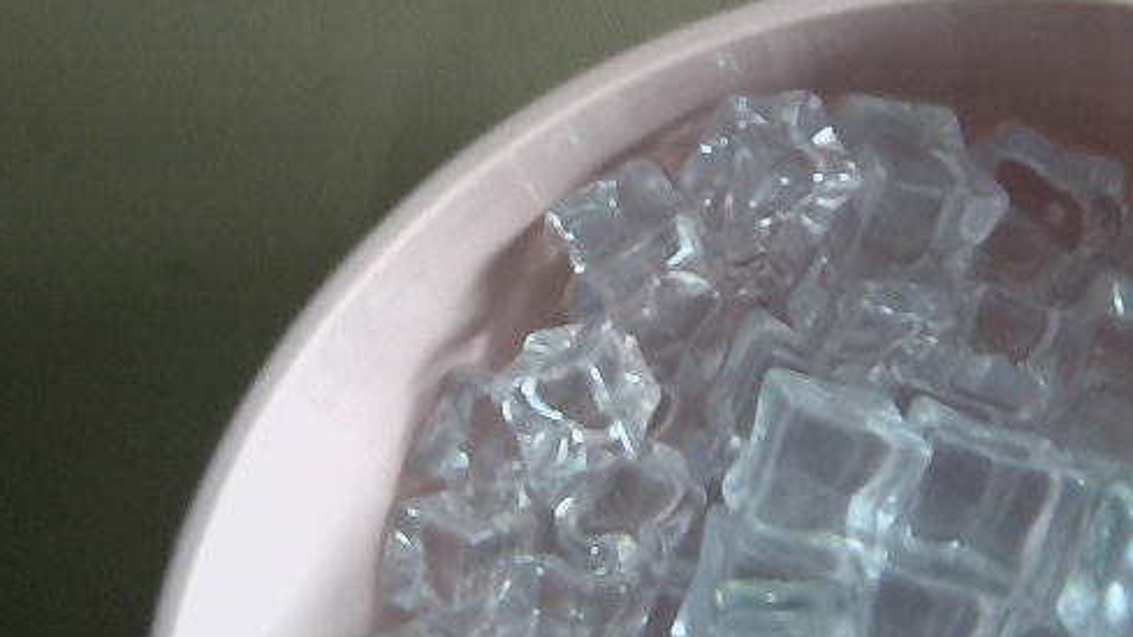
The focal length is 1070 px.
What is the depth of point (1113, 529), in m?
0.151
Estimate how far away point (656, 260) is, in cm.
16.6
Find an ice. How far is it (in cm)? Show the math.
Location: (578, 387)
Edge pixels: (539, 331), (605, 456)
Size in pixels = √((605 - 539)² + (456 - 331)²) = 141 px
Physical size ≈ 2.3 cm
Distance from the camera = focal length · physical size / size in pixels = 1070 · 2.3 / 141 = 17.5 cm
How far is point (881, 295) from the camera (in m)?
0.168
